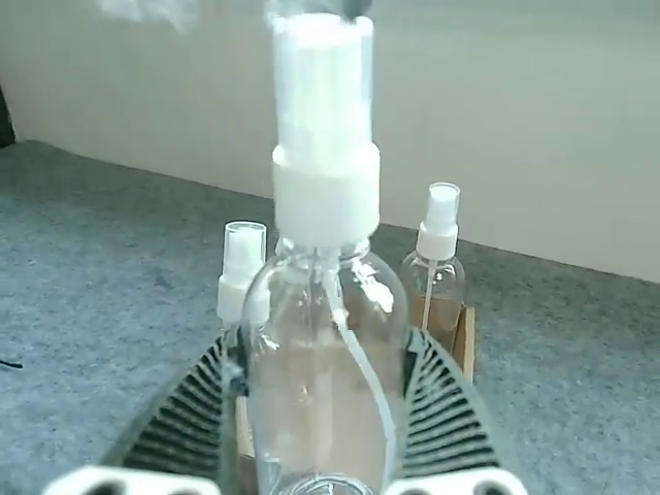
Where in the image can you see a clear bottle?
[320, 309]

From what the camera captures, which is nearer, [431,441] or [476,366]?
[431,441]

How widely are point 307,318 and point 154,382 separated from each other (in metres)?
0.253

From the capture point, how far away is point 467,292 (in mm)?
413

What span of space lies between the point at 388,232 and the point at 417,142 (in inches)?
3.88

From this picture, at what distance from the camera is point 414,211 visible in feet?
1.636

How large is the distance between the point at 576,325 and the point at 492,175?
0.156m

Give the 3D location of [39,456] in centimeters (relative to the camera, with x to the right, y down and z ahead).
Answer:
(-17.1, 11.8, 26.2)

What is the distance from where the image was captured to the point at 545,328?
37.6 cm

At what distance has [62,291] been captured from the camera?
1.285ft

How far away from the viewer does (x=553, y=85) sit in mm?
393

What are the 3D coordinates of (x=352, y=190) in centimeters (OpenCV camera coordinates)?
(0.2, -1.1, 9.2)

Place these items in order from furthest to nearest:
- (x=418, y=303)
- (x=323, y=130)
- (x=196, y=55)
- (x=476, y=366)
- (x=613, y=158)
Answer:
(x=196, y=55)
(x=613, y=158)
(x=476, y=366)
(x=418, y=303)
(x=323, y=130)

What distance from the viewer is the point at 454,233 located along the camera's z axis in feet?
0.866

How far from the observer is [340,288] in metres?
0.101

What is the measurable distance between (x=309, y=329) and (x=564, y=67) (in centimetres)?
37.9

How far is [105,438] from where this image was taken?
275 mm

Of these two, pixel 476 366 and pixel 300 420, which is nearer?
pixel 300 420
